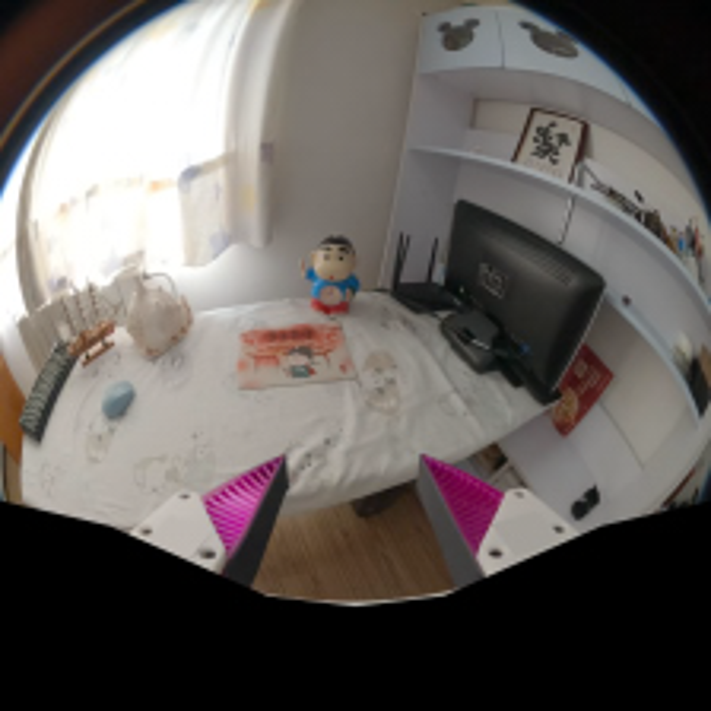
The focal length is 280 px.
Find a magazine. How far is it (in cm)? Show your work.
Location: (296, 353)
Endpoints: (240, 360), (347, 350)
Span in the image = √((347 − 240)² + (360 − 350)²) = 107 px
Physical span ≈ 25.5 cm
Distance = focal length × physical span / span in the image = 280 × 25.5 / 107 = 66.7 cm
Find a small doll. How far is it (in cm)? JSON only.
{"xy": [331, 274], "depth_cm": 68.0}
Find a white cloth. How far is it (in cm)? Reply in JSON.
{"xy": [223, 439], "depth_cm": 43.7}
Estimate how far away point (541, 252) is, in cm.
47.0
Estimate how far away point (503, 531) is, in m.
0.071
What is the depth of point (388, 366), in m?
0.650
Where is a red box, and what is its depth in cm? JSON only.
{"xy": [582, 388], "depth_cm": 64.1}
